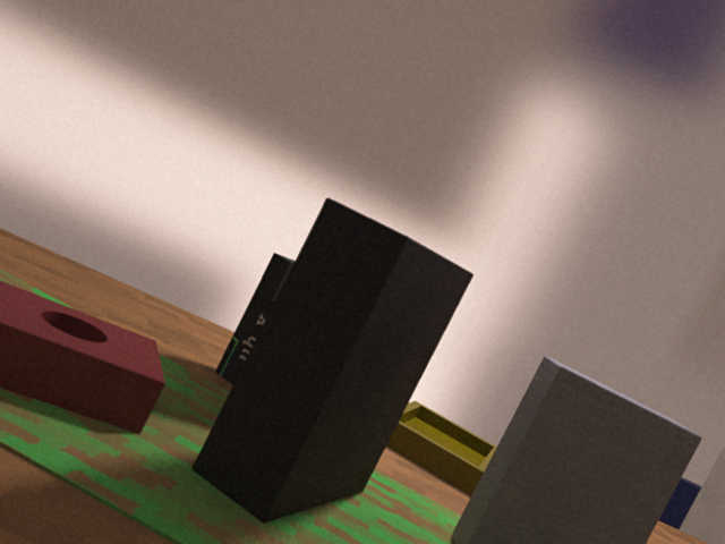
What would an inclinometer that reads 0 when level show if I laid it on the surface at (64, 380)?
roughly 90 deg

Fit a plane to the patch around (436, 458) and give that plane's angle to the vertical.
roughly 0 deg

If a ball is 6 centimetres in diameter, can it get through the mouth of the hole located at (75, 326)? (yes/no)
no

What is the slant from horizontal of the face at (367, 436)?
roughly 90 deg

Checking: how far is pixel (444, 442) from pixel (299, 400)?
roughly 33 centimetres

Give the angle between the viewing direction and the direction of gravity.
roughly 87 deg

